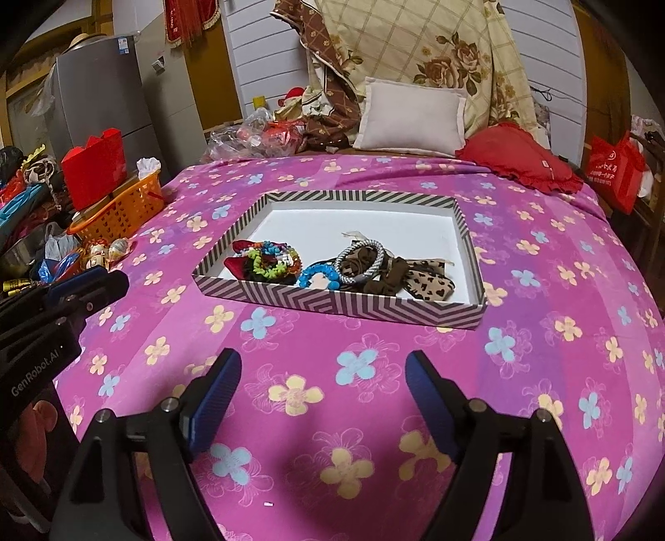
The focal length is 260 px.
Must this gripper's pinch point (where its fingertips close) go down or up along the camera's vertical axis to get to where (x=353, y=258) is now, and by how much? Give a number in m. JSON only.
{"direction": "up", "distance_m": 0.065}

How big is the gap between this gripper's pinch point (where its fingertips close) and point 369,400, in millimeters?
88

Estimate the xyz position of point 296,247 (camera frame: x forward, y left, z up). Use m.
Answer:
(0.351, 0.034, 0.052)

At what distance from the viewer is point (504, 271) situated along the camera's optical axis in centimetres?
26.1

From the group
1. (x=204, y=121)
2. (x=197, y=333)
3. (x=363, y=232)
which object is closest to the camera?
(x=197, y=333)

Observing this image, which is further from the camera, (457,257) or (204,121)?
(204,121)

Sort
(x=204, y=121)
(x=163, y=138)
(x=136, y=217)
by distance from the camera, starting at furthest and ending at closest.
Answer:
(x=163, y=138), (x=204, y=121), (x=136, y=217)

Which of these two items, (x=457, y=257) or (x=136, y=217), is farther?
(x=136, y=217)

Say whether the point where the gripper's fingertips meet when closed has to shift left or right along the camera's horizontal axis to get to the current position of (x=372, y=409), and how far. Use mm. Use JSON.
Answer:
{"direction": "right", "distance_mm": 39}

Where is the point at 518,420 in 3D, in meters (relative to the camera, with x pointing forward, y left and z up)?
(0.061, -0.071, -0.049)

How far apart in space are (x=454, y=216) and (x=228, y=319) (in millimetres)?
340

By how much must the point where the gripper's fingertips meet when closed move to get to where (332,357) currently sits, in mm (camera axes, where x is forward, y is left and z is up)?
(92, -9, -29)

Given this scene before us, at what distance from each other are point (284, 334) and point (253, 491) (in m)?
0.15

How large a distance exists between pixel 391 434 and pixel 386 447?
0.01 meters

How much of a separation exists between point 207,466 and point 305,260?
26.0cm

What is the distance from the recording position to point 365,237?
34.3 centimetres

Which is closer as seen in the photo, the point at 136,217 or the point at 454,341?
the point at 454,341

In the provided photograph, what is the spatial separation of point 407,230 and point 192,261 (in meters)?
0.34

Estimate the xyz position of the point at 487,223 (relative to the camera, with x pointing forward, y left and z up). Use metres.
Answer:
(0.342, -0.272, 0.099)

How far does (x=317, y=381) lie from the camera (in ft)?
0.68

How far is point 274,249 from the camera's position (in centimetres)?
31.3

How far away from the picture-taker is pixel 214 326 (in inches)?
10.54

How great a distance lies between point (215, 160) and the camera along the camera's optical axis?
2.814 ft

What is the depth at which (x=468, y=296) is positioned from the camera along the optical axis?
0.24 metres

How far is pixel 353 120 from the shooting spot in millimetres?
814

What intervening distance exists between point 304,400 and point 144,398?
17.7cm

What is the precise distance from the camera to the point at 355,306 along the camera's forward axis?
23.4cm
